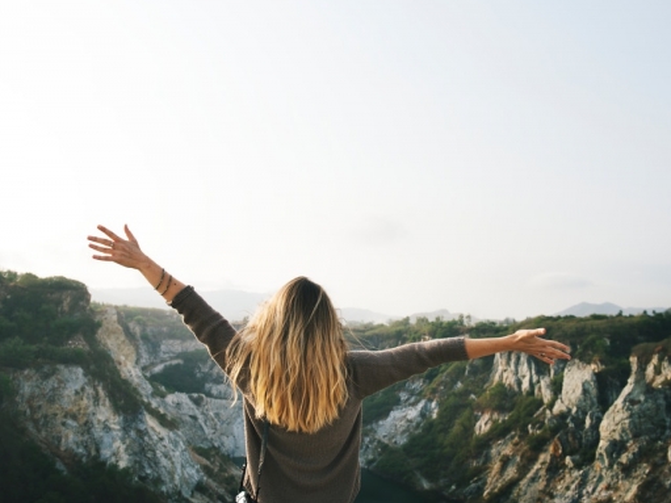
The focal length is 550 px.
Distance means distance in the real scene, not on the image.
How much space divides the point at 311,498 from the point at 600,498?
44.6 metres

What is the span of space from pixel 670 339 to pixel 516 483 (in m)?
18.1

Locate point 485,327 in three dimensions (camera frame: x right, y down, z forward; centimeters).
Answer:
(2155, 1101, 7955)

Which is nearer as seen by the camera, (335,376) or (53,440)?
(335,376)

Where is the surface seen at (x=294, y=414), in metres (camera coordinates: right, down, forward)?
(-0.20, 0.81, 2.72)

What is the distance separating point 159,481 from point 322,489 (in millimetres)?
48689

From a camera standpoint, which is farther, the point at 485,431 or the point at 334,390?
the point at 485,431

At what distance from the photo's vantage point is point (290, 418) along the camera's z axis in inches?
108

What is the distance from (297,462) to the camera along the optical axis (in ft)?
9.62

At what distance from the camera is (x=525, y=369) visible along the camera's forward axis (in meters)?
61.4

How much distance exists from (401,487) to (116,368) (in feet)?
113

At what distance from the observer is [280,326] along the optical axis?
9.03 ft

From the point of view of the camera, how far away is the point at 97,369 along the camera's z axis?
151 ft

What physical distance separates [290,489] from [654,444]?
45127 millimetres

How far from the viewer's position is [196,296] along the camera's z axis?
3118 millimetres

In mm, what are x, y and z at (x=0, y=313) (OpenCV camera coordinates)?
(-27554, 5096, 44041)

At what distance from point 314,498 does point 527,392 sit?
6237 cm

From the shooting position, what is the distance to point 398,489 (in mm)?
61514

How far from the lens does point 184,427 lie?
2645 inches

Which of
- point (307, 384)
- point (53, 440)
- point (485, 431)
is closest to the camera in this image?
point (307, 384)

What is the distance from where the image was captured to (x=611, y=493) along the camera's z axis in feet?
129

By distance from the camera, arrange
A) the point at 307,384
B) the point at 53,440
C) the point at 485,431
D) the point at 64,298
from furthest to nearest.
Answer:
1. the point at 485,431
2. the point at 64,298
3. the point at 53,440
4. the point at 307,384

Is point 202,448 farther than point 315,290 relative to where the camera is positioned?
Yes
